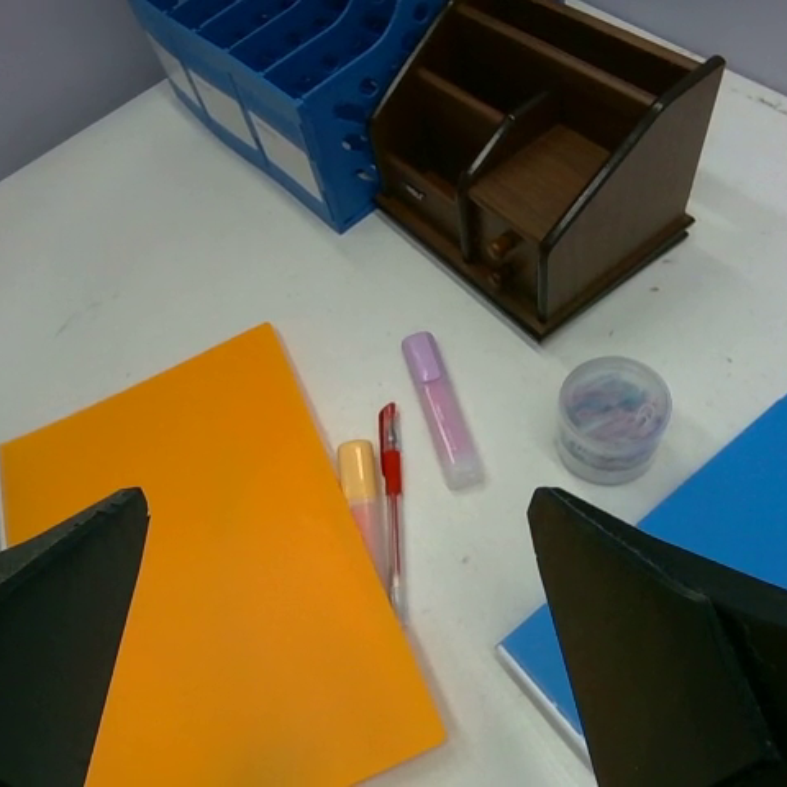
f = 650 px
> Is the blue folder at x=771, y=509 inside a full-height crop that spans from the image's right edge to the gripper?
yes
> Tap the blue folder at x=771, y=509 on its side nearest the red pen at x=389, y=417. Does it scoot right or left as the camera sees it?
right
